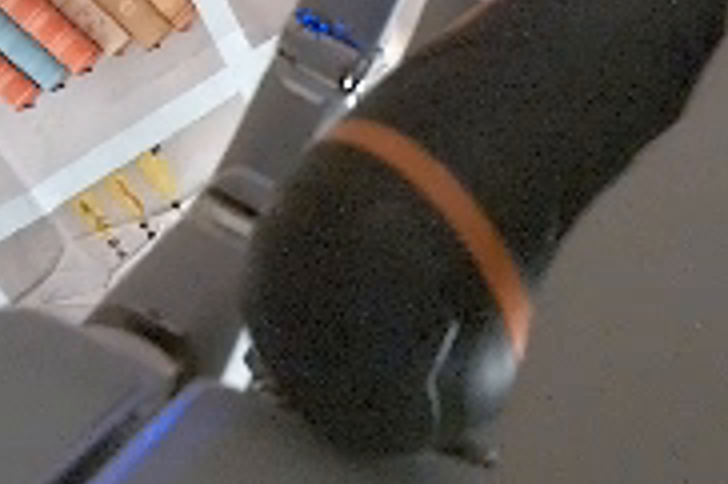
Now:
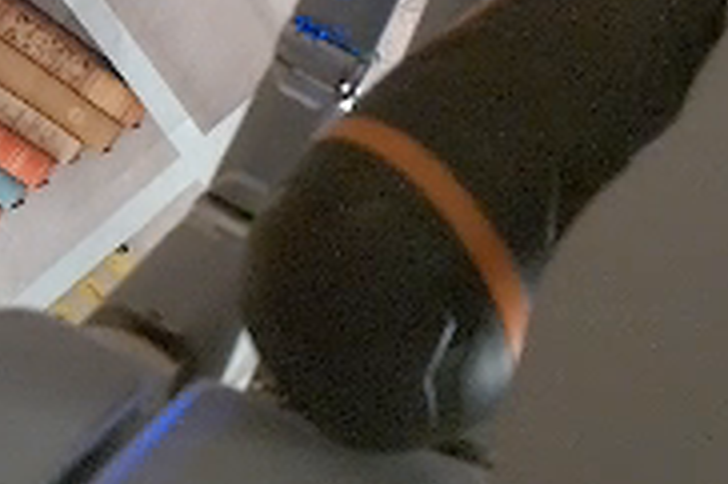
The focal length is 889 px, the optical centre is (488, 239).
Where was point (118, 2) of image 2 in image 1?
out of view
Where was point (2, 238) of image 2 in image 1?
[37, 118]
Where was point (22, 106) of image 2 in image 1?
out of view
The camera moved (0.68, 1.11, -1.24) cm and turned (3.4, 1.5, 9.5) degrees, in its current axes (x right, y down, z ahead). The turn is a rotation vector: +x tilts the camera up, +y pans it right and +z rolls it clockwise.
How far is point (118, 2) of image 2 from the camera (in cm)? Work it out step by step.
In image 1: out of view, so can't triangulate
Depth by eye ≈ 52.6 cm
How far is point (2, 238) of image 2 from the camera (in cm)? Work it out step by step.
In image 1: (37, 118)
Lens distortion: small, but non-square pixels can throw off triangulation
Depth by eye ≈ 52.5 cm
